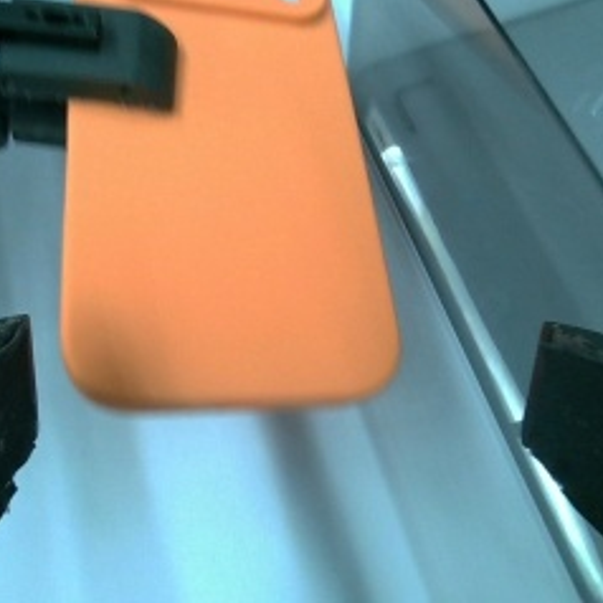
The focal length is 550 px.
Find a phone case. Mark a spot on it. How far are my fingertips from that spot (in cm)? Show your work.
Where the fingertips would meet: pixel (267, 341), depth ~ 11.2 cm
Phone case: pixel (221, 224), depth ~ 12.1 cm
Ahead = object depth - fingertip depth = 12.1 - 11.2 = 0.9 cm
Right of the fingertips ~ -0.9 cm
Down from the fingertips ~ -2.5 cm
Total distance = sqrt(ahead**2 + right**2 + down**2) = sqrt(0.9**2 + (-0.9)**2 + (-2.5)**2) = 2.8 cm
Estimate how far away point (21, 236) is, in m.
0.222
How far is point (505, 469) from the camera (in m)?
0.171
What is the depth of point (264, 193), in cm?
12.6
